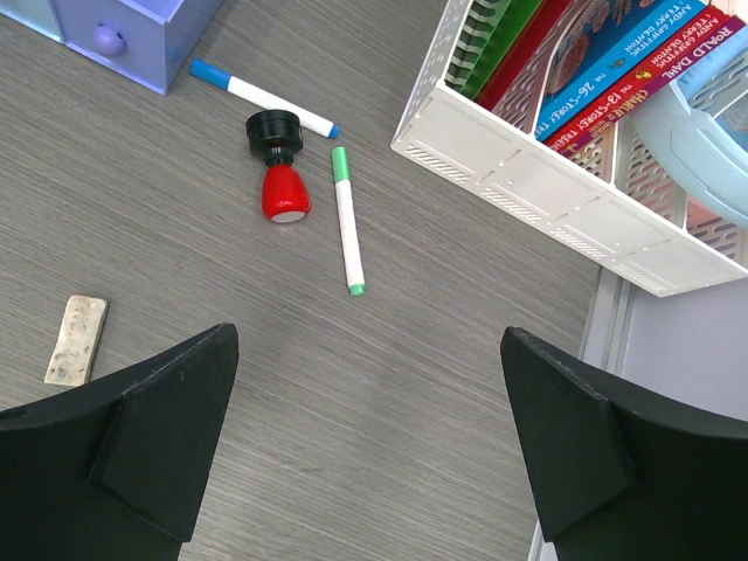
[request] To get the rack near (629, 227) onto the beige eraser near (68, 368), is the required image direction down or up?
[reply] Down.
[request] If the gripper fingers can only open to 10 mm, is the beige eraser near (68, 368) too wide to fit between them? True or false?
[reply] True.
[request] Which way does the rack near (629, 227) need to move relative to the camera to reach the beige eraser near (68, 368), farther or closer?
[reply] Closer.
[request] The rack near (629, 227) stays where it is. Does the beige eraser near (68, 368) need to be moved left or right to reach it?
[reply] Right.
